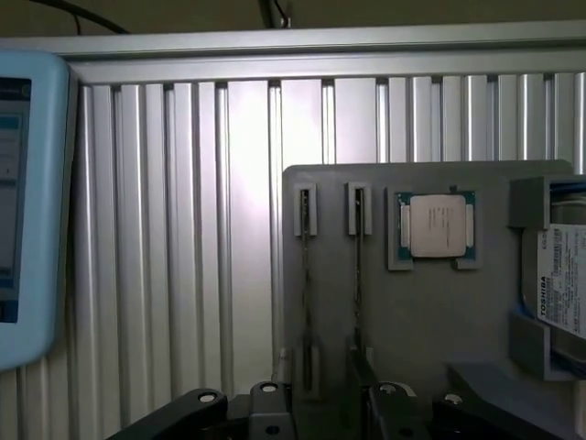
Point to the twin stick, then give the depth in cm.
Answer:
(356, 275), 25.8 cm

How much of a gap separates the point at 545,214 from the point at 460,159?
69 millimetres

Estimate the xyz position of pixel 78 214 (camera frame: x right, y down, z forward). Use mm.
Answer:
(-163, -7, 272)

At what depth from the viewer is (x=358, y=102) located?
265 millimetres

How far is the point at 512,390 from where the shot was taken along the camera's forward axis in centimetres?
21.8

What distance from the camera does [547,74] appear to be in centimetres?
26.2

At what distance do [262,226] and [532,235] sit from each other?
0.185 m

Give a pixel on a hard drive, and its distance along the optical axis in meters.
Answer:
[562,279], 0.208 meters

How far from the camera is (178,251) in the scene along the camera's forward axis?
10.70 inches

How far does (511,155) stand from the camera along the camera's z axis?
262 millimetres

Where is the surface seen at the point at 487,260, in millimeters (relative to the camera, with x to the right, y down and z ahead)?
(140, 26, 256)

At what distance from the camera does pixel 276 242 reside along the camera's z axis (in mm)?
271

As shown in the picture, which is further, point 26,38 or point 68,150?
point 26,38

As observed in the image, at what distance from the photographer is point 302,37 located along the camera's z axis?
0.264 m

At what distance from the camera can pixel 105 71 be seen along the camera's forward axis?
27.0cm

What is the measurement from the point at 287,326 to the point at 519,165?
0.667 ft

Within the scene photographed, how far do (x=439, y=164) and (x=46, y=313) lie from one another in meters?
0.290
